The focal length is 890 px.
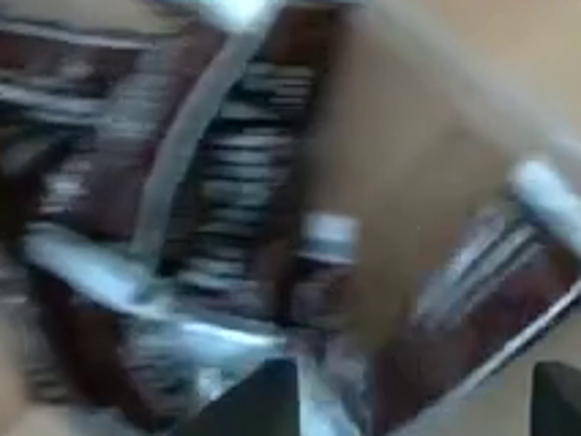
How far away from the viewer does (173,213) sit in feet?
0.61

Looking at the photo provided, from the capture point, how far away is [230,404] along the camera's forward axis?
0.300ft

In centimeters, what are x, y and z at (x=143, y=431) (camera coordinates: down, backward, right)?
(4.9, -20.2, -3.3)

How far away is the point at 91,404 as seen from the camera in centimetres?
20.1

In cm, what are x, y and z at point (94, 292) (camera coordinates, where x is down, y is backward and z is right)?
(1.6, -19.2, -4.2)

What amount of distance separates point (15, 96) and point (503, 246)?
0.359 ft

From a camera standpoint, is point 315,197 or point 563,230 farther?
point 315,197

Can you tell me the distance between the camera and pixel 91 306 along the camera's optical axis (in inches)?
7.68

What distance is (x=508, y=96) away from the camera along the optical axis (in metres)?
0.19

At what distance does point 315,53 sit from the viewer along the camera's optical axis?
186mm

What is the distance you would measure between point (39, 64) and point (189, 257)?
0.174 ft

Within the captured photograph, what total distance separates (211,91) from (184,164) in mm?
16

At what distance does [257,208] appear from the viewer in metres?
0.19

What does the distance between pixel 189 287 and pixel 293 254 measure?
0.93 inches

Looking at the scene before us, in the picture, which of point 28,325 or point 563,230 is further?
point 28,325

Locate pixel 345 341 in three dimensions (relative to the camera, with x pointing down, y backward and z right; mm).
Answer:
(28, -198, 12)

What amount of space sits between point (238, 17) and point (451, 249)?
6.8cm

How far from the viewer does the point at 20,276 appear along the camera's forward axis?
0.20 meters

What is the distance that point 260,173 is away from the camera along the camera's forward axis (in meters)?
0.19

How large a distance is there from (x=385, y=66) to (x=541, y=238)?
0.170 ft

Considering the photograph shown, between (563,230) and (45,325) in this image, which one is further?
(45,325)
